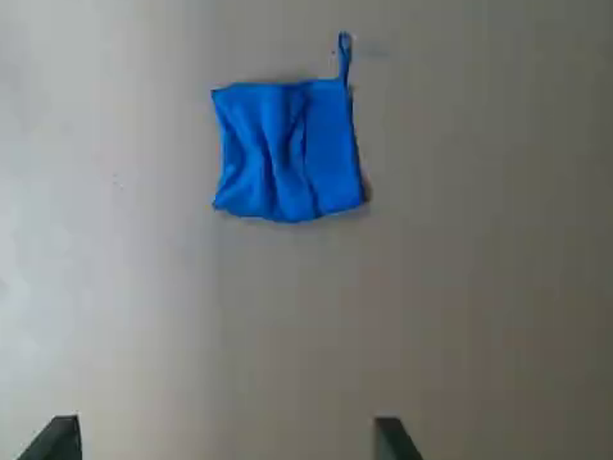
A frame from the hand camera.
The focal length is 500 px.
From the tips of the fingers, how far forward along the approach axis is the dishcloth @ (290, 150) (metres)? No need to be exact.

Approx. 0.40 metres.

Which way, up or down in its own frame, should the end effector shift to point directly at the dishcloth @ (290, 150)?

Up.

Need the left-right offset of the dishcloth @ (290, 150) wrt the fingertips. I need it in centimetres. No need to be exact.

4 centimetres to the right.

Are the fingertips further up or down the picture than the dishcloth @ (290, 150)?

Down.

